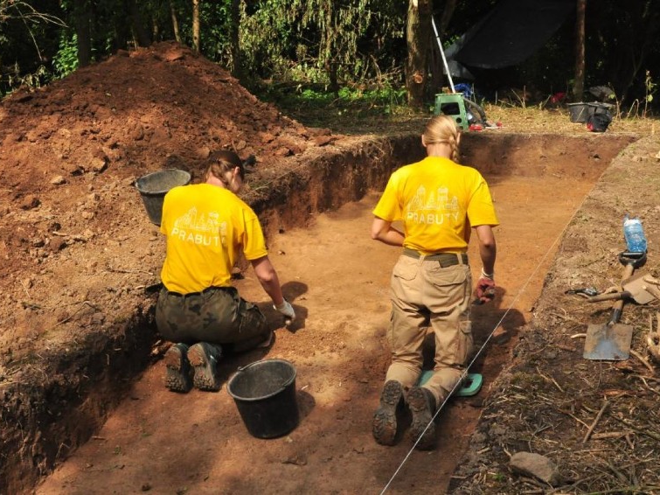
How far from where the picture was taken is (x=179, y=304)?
16.8 feet

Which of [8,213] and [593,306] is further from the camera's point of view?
[8,213]

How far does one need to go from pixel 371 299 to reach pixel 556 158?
597cm

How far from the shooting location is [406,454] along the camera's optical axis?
4256 millimetres

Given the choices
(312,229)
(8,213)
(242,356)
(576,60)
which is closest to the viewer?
(242,356)

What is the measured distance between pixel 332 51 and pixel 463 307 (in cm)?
1242

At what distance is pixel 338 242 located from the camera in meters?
8.09

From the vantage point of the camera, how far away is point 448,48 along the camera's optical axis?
16.0m

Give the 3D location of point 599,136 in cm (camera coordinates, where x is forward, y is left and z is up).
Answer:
(1104, -421, 173)

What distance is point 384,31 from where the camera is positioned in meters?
16.5

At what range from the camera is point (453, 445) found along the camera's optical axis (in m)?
4.32

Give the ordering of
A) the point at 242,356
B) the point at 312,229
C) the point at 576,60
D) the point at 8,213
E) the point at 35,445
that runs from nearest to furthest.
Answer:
the point at 35,445 < the point at 242,356 < the point at 8,213 < the point at 312,229 < the point at 576,60

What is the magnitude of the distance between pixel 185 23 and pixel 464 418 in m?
13.1

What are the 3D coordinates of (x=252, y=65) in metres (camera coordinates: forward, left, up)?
(16.23, 1.77, 4.14)

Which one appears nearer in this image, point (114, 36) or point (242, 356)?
point (242, 356)

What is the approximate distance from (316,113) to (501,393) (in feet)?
31.9

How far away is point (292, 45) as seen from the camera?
54.9 feet

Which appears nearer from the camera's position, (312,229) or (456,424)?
(456,424)

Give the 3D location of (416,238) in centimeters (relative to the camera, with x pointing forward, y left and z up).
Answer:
(458, -56, 6)

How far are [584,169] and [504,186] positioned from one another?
131 centimetres

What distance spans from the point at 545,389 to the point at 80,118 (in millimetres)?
6430

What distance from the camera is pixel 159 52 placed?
9.94 m

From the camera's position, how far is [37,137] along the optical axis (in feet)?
26.1
